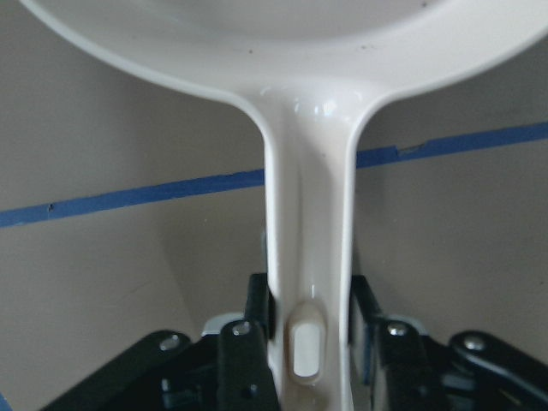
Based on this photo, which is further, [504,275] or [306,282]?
[504,275]

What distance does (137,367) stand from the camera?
0.093 meters

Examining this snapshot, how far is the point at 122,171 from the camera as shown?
8.24 inches

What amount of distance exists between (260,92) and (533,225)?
189 mm

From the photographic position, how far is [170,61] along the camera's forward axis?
0.143 m

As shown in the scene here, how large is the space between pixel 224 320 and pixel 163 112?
0.123m

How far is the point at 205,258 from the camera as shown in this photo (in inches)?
9.12

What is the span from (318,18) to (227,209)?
0.107 metres

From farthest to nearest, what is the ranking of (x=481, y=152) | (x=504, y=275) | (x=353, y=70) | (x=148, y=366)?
(x=504, y=275) > (x=481, y=152) > (x=353, y=70) > (x=148, y=366)

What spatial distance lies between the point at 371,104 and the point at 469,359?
8.6cm

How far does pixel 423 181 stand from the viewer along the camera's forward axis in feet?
0.719

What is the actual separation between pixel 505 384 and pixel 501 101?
6.30 inches

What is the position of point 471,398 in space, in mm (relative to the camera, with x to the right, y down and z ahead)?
(49, 49, 100)

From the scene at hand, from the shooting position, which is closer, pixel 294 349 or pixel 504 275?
pixel 294 349

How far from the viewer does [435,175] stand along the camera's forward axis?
0.218 meters

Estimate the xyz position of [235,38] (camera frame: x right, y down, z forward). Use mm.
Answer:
(-18, -70, 167)

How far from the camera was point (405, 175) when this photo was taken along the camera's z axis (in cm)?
21.7

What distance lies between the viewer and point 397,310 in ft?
0.825

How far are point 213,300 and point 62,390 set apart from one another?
0.127 m

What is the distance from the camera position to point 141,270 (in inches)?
9.16

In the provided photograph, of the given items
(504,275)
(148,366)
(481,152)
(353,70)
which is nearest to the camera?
(148,366)

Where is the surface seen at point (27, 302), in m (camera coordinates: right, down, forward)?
(-0.150, 0.059, 0.237)

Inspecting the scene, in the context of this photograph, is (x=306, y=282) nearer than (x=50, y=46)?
Yes
